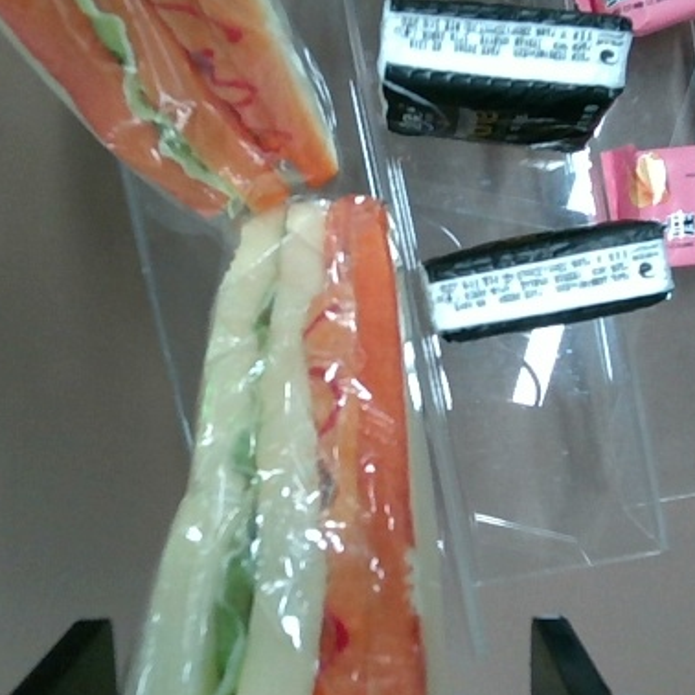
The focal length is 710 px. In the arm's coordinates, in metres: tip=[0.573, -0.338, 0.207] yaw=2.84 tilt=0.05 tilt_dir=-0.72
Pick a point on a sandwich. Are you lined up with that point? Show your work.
Sandwich: at (293, 528)
Where the gripper would land: (329, 624)
Error right in the image: about -0.004 m
Error up in the image: about 0.027 m
Image right, in the arm's axes = (cos(yaw), sin(yaw)) = (cos(2.84), sin(2.84)) = (-0.955, 0.297)
Image up, in the arm's axes = (-sin(yaw), cos(yaw)) = (-0.297, -0.955)
Move = error right * image right + error up * image up = -0.004 * (-0.955, 0.297) + 0.027 * (-0.297, -0.955) = (-0.004, -0.027) m
New position = tip + move = (0.573, -0.338) + (-0.004, -0.027) = (0.569, -0.365) m
Distance to move = sqrt((-0.004)^2 + (-0.027)^2) = 0.027 m
Lined up (within 0.02 m)? 0.027 >= 0.02, so no
